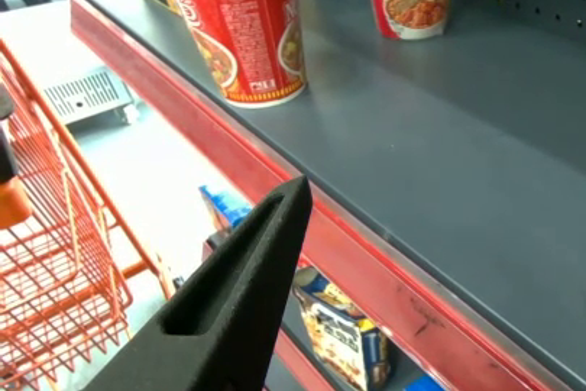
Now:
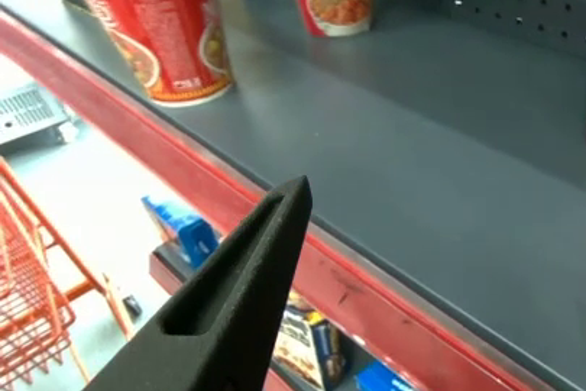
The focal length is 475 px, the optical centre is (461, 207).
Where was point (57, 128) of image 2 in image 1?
[121, 109]
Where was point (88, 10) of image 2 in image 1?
[167, 5]
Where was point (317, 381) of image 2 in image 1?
[362, 386]
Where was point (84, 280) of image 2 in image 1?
[140, 260]
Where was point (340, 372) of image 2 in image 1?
[385, 379]
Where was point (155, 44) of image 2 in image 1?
[236, 44]
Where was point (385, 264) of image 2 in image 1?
[470, 298]
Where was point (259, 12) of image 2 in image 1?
[331, 11]
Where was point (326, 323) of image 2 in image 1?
[377, 331]
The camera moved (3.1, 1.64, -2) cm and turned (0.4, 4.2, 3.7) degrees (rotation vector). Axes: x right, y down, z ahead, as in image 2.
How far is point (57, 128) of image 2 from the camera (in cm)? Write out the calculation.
In image 1: (121, 109)
Lens distortion: small
With the camera's turn undone = (121, 109) rotated by (-0.4, -4.2, -3.7) degrees = (60, 131)
Parallax in x = 60 - 57 = 3 px, too small to triangulate
Depth ≈ 163.0 cm
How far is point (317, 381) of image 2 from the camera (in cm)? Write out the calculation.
In image 1: (362, 386)
Lens distortion: small
With the camera's turn undone = (362, 386) rotated by (-0.4, -4.2, -3.7) degrees = (337, 400)
Parallax in x = 337 - 317 = 20 px
Pixels from centre = 337 - 461 = -124 px
Depth = (focal length × move right - pixels from centre × move ahead) / parallax = (475 × 3.1 - (-124) × (-2)) / 20 = (1472.5 - 248) / 20 = 1224.5 / 20 = 61.2 cm
